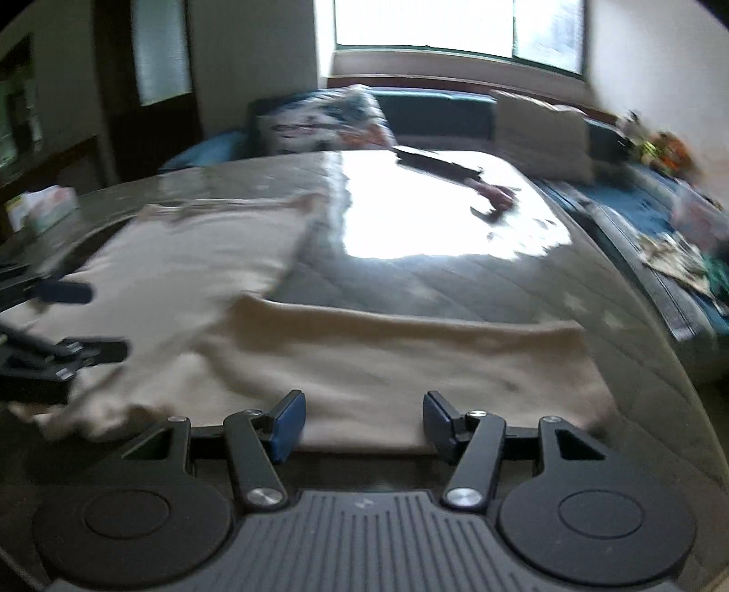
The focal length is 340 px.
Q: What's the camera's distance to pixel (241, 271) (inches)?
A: ~10.8 inches
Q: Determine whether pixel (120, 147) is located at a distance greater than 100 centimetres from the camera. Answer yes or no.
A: yes
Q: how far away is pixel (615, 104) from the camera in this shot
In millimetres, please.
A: ~1692 millimetres
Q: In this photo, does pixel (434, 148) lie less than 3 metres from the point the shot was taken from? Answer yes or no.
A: yes
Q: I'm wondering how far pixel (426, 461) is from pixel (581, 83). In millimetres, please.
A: ~3148 millimetres
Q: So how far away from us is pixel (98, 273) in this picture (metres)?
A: ~0.305 metres
